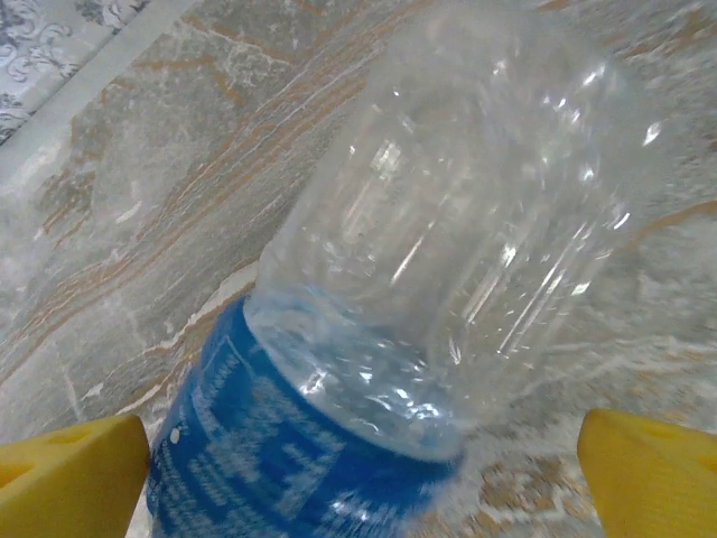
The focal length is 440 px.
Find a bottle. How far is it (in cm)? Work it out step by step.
Pixel: (489, 168)
Endpoints: (279, 232), (523, 382)
Apparent span = sqrt((523 - 279)^2 + (382 - 232)^2) = 286 px
Real span ≈ 9.1 cm
Distance from the camera = focal length * real span / apparent span = 440 * 9.1 / 286 = 14.0 cm
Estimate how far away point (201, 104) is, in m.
0.168
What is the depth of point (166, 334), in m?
0.162
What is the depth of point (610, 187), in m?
0.122
